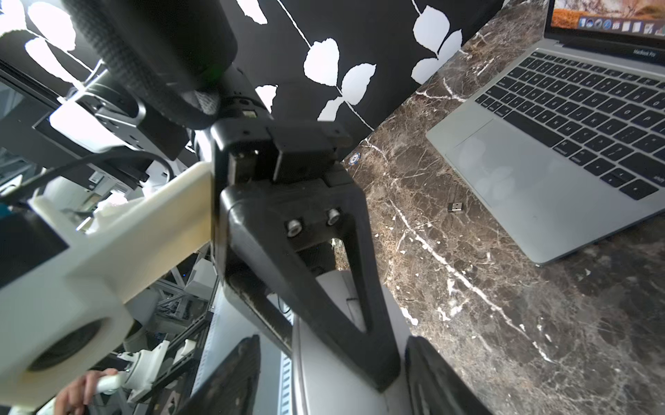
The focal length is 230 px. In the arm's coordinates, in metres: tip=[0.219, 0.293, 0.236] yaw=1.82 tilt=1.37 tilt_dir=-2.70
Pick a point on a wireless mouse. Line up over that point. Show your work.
Wireless mouse: at (334, 376)
Spot straight below the gripper: (330, 346)
Error right in the picture ≈ 0.005 m
Error up in the picture ≈ -0.012 m
Picture right, in the arm's axes = (cos(yaw), sin(yaw)) = (cos(1.82), sin(1.82)) = (-0.247, 0.969)
Picture up, in the arm's axes = (-sin(yaw), cos(yaw)) = (-0.969, -0.247)
Move = error right × picture right + error up × picture up = 0.005 × (-0.247, 0.969) + (-0.012) × (-0.969, -0.247) = (0.010, 0.008) m
Target = tip + move = (0.219, 0.293) + (0.010, 0.008) = (0.229, 0.301) m
Distance to move = √(0.010² + 0.008²) = 0.013 m
Lined up already (within 0.02 m)? 0.013 < 0.02, so yes
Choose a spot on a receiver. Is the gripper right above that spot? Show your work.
Receiver: at (455, 206)
Spot straight below the gripper: (330, 346)
Error right in the picture ≈ 0.050 m
Error up in the picture ≈ 0.222 m
Picture right, in the arm's axes = (cos(yaw), sin(yaw)) = (cos(1.82), sin(1.82)) = (-0.247, 0.969)
Picture up, in the arm's axes = (-sin(yaw), cos(yaw)) = (-0.969, -0.247)
Move = error right × picture right + error up × picture up = 0.050 × (-0.247, 0.969) + 0.222 × (-0.969, -0.247) = (-0.227, -0.006) m
Target = tip + move = (0.219, 0.293) + (-0.227, -0.006) = (-0.008, 0.287) m
Distance to move = √((-0.227)² + (-0.006)²) = 0.227 m
Lined up (within 0.02 m)? 0.227 ≥ 0.02, so no
